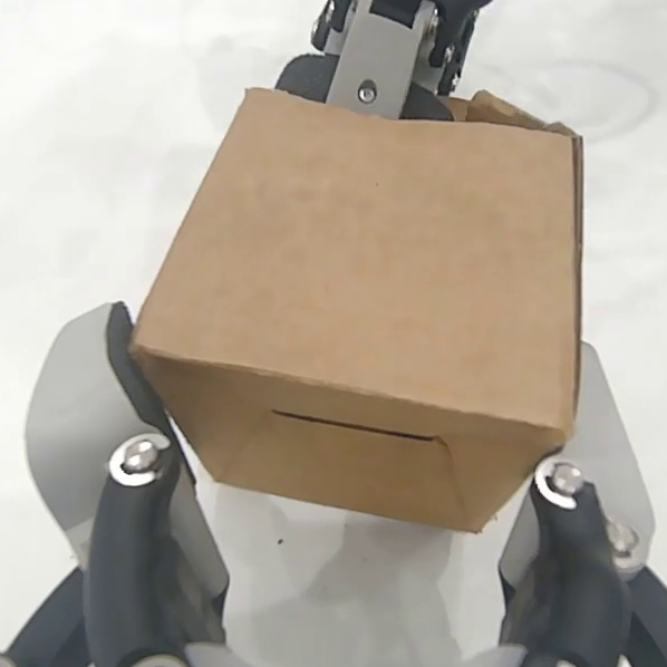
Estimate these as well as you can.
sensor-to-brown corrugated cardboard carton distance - 9 centimetres
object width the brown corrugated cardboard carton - 8 centimetres
